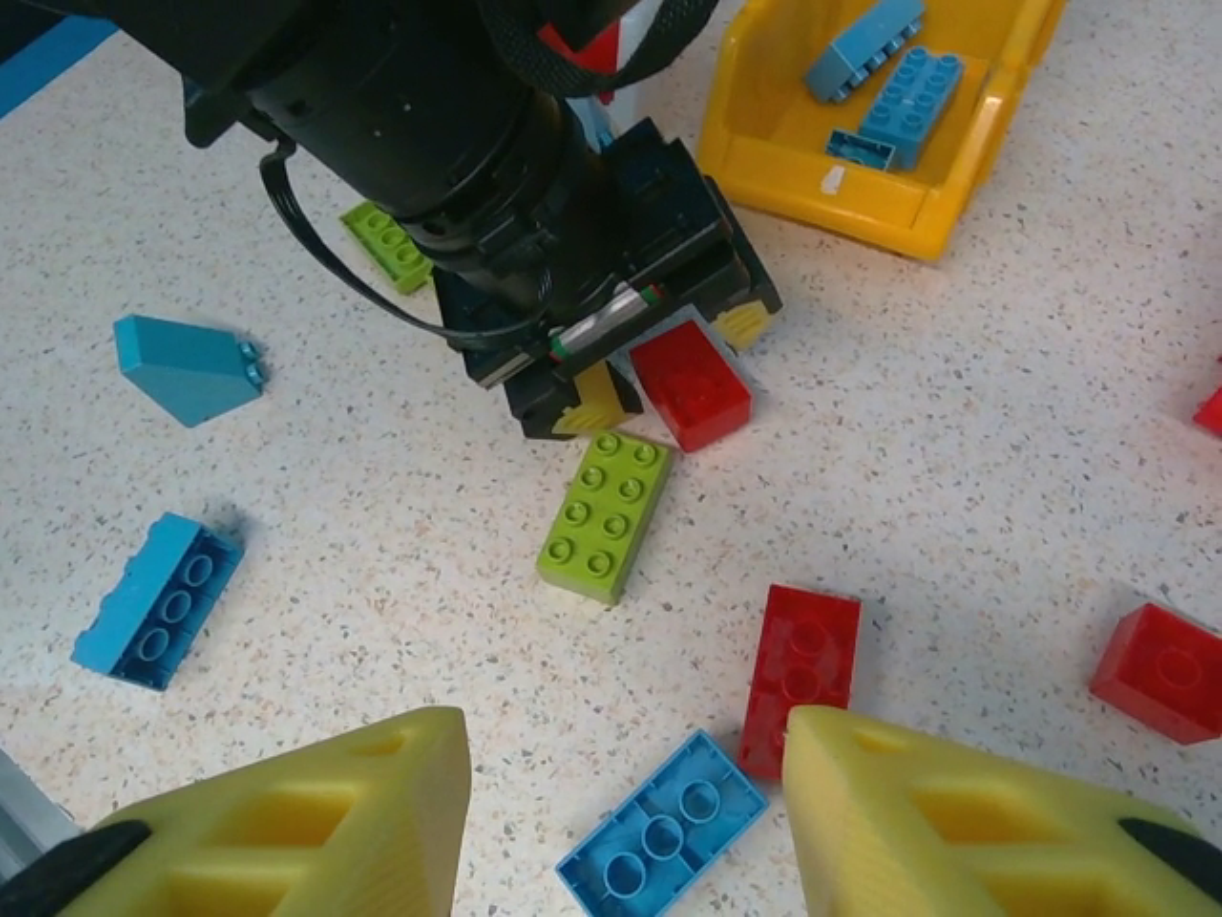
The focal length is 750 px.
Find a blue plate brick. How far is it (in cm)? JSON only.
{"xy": [659, 841], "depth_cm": 23.5}
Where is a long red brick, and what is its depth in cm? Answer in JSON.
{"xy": [802, 669], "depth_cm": 25.3}
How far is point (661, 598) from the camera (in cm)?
29.2
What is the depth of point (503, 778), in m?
0.268
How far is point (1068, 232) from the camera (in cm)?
34.9
